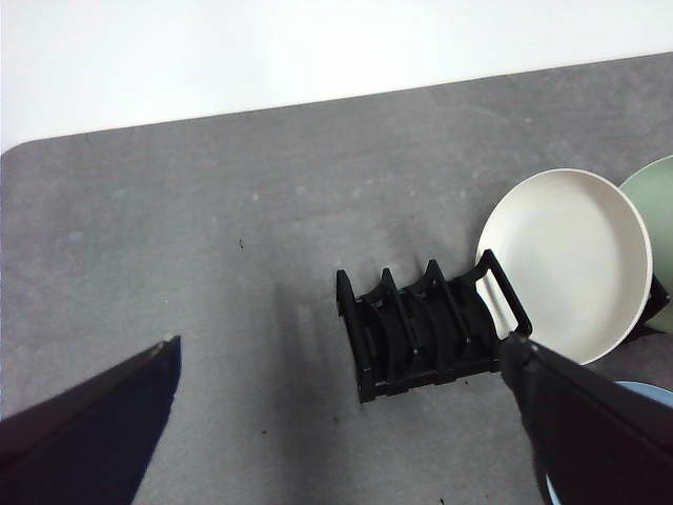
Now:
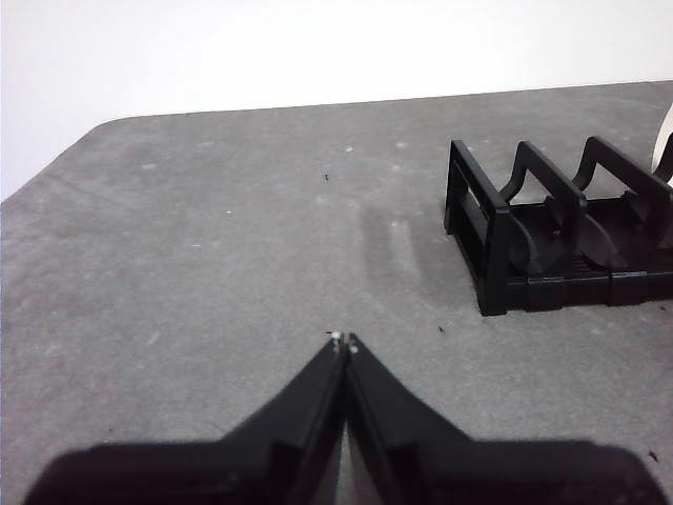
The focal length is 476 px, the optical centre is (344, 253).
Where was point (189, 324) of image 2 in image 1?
[168, 437]
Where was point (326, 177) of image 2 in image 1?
[241, 243]
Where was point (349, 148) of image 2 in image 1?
[256, 197]
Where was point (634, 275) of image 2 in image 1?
[447, 370]
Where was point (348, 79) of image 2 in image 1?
[243, 90]
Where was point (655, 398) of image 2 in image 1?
[449, 460]
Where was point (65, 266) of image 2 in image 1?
[52, 385]
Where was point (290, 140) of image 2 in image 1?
[200, 183]
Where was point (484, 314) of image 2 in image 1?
[361, 401]
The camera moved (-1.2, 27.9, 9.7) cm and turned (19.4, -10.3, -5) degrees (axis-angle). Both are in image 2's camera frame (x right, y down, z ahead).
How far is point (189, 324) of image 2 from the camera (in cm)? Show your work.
In image 1: (168, 437)
Lens distortion: small
With the camera's turn undone = (168, 437) rotated by (-19.4, 10.3, 5) degrees = (210, 624)
Shift in y = 624 - 324 = 300 px
Pixels from centre = 624 - 253 = 371 px
Depth = (focal length * move down - pixels from centre * move ahead) / shift = (476 * 27.9 - 371 * 9.7) / 300 = (13280.4 - 3598.7) / 300 = 9681.7 / 300 = 32.3 cm
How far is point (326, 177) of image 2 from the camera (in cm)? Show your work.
In image 1: (241, 243)
Lens distortion: small
With the camera's turn undone = (241, 243) rotated by (-19.4, 10.3, 5) degrees = (320, 402)
Shift in y = 402 - 177 = 225 px
Pixels from centre = 402 - 253 = 149 px
Depth = (focal length * move down - pixels from centre * move ahead) / shift = (476 * 27.9 - 149 * 9.7) / 225 = (13280.4 - 1445.3) / 225 = 11835.1 / 225 = 52.6 cm
